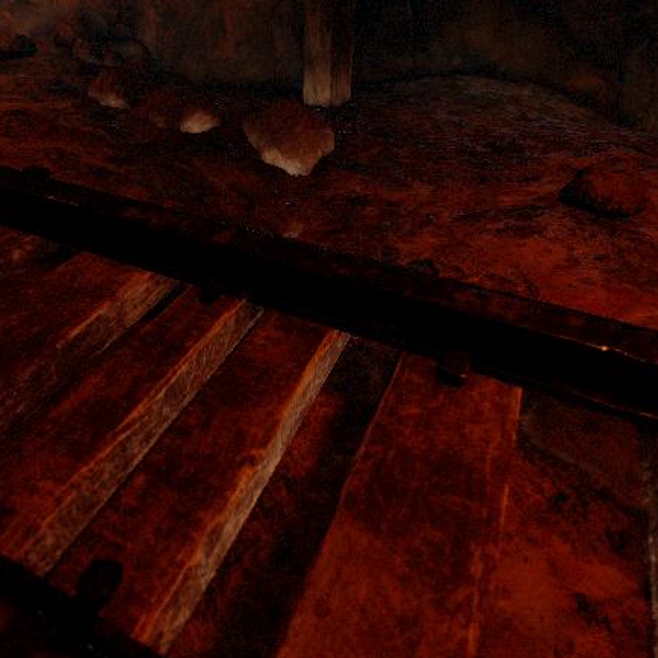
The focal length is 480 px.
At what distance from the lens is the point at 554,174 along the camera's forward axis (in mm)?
1750

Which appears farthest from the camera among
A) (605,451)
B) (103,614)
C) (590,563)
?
(605,451)

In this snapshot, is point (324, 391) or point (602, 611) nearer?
point (602, 611)

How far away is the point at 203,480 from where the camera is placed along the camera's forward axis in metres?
0.66

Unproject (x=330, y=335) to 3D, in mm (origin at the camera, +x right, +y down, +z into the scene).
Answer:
(-1, 9, 914)

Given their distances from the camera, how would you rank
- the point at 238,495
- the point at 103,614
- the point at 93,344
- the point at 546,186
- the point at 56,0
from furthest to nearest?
the point at 56,0, the point at 546,186, the point at 93,344, the point at 238,495, the point at 103,614

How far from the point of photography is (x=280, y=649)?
526 mm

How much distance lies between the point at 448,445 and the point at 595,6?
8.92 feet

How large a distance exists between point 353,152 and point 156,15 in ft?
6.79

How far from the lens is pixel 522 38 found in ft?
8.73

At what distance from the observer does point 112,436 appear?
707 mm

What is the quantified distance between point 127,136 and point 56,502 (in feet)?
5.55

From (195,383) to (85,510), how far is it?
0.92ft

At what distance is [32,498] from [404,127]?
220 centimetres

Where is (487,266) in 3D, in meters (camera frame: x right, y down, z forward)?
(0.39, -0.16, 1.25)

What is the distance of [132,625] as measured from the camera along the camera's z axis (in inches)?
20.8

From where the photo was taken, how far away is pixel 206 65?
2987mm

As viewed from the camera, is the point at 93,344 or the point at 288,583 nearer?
the point at 288,583

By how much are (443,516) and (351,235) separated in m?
1.04

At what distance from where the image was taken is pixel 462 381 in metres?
0.82

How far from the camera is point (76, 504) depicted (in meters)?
0.67

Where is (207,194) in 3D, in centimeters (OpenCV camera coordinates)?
(-47, -52, 178)

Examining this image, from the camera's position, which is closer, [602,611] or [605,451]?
[602,611]
